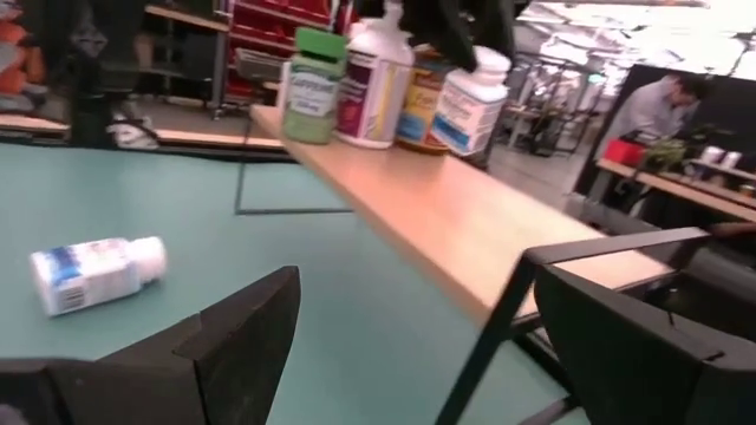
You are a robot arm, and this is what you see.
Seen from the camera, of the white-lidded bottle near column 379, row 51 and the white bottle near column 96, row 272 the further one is the white-lidded bottle.
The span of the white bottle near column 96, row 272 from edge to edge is five centimetres.
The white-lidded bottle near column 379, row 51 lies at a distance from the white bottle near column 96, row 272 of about twenty-nine centimetres.
